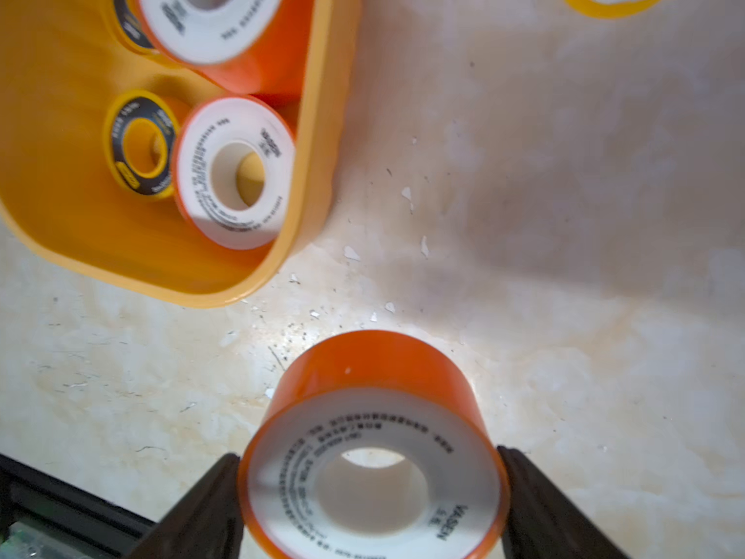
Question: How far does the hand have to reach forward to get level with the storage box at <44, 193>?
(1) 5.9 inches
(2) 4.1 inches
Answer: (2)

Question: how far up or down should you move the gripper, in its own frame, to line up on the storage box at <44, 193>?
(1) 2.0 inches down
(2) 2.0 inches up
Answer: (2)

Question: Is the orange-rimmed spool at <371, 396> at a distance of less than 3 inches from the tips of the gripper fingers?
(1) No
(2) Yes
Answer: (2)

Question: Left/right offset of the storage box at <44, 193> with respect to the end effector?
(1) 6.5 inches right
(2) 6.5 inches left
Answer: (2)

